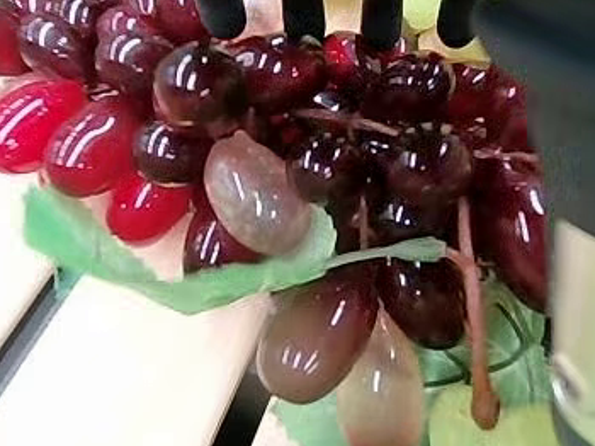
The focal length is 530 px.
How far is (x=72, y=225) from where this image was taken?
0.114 m

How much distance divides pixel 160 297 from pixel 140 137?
0.042 meters

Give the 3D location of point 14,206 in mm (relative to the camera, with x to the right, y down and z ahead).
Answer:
(-88, -6, 185)

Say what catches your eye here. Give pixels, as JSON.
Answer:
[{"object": "green leaf", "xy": [198, 286]}]

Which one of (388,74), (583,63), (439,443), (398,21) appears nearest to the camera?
(583,63)

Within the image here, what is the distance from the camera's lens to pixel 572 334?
6.5 cm

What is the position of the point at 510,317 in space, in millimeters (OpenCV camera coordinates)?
(50, 22, 121)

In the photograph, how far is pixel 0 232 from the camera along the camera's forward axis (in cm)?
18.0

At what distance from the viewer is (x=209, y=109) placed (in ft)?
0.425

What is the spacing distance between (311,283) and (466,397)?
0.040 meters

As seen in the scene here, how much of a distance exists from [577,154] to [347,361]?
74 mm

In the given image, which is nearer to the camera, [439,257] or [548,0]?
[548,0]

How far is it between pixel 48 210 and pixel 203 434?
6.2cm

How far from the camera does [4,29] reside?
0.181 metres

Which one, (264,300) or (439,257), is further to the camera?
(264,300)

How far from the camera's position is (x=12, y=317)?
0.162 metres

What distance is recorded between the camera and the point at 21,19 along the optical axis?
0.600ft

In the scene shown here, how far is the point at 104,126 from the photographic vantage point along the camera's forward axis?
0.490ft
